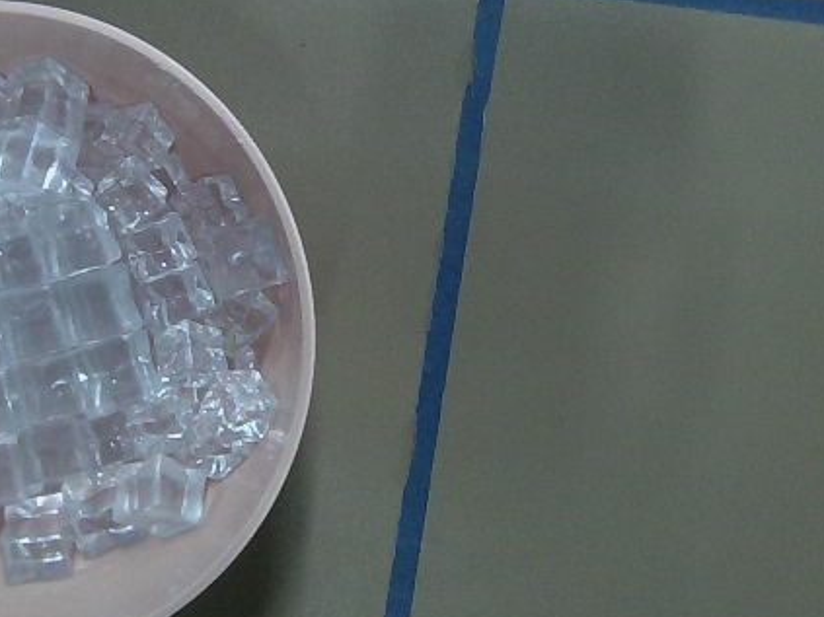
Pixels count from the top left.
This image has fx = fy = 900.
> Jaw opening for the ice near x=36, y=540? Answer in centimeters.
2.4 cm.
